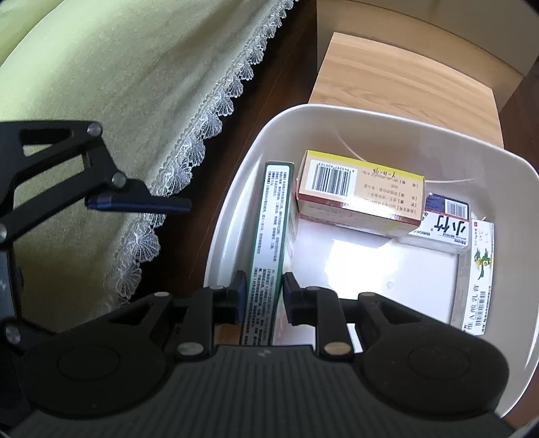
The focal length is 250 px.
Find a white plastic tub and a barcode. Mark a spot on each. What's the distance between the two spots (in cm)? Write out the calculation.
White plastic tub: pixel (350, 262), depth ≈ 24.6 cm
Barcode: pixel (332, 180), depth ≈ 19.2 cm
Gap in the image plane ≈ 8.4 cm
Depth gap = 24.6 − 19.2 = 5.4 cm
Total distance = √(gap in the image plane² + depth gap²) = √(8.4² + 5.4²) = 10.0 cm
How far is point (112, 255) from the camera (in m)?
0.278
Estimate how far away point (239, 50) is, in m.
0.404
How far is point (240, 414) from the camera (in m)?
0.037
